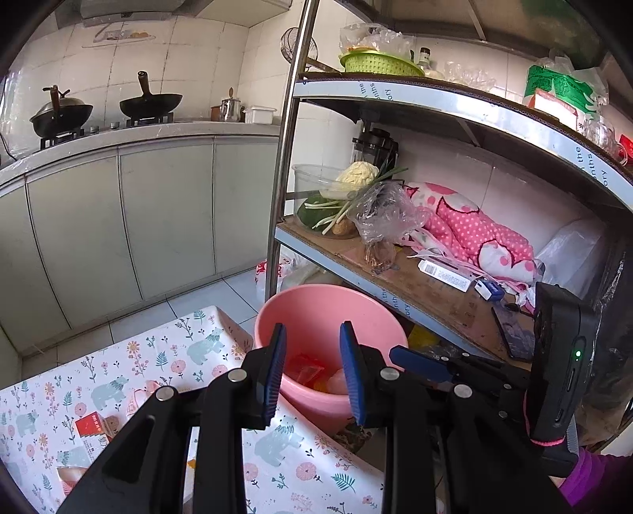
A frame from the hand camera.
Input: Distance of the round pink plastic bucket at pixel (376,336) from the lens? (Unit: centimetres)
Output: 41.3
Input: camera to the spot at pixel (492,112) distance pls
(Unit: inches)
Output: 9.5
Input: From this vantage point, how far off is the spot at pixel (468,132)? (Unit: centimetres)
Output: 40.8
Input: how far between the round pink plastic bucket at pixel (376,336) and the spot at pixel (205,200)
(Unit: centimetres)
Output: 87.5
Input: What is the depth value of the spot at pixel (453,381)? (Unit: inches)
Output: 6.4
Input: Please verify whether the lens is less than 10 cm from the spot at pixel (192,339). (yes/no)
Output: No
